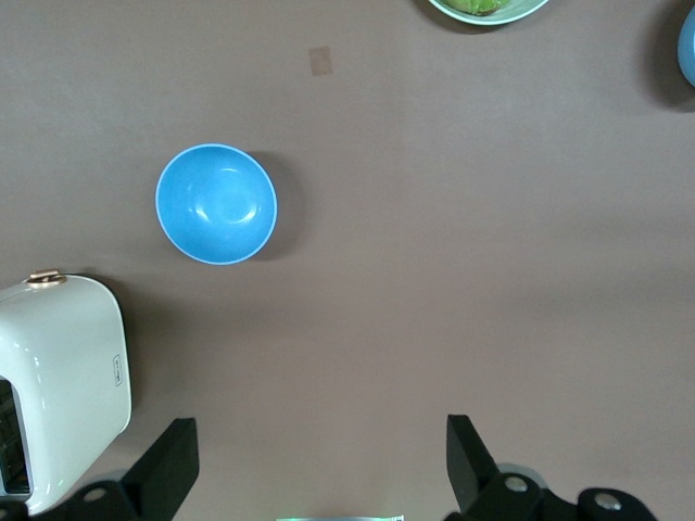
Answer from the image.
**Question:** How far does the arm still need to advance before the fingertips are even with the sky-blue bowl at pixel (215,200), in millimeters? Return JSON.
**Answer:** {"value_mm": 356}

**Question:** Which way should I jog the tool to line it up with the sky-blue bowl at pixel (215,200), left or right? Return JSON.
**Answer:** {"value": "left"}

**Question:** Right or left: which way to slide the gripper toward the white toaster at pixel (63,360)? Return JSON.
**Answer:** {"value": "left"}

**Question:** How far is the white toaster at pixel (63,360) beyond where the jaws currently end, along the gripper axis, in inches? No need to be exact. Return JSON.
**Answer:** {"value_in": 10}

